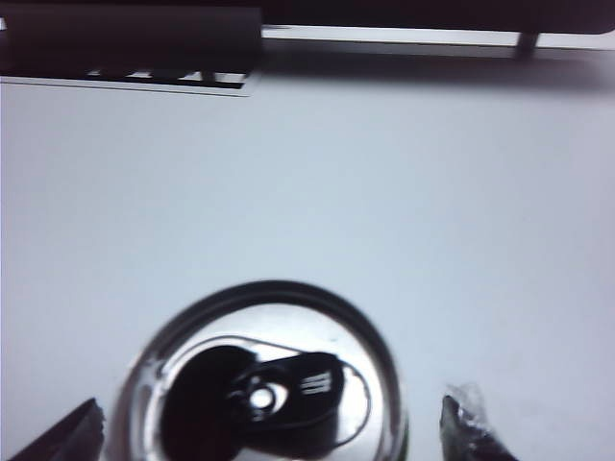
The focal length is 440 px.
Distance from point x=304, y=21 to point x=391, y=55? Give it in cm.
~11.2 cm
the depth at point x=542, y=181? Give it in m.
Estimated at 0.343 m.
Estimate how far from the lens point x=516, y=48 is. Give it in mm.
519 mm or so.
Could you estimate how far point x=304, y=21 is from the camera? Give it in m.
Approximately 0.527 m.
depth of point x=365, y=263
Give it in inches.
The depth is 11.5 in.
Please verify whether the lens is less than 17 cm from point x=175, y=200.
no
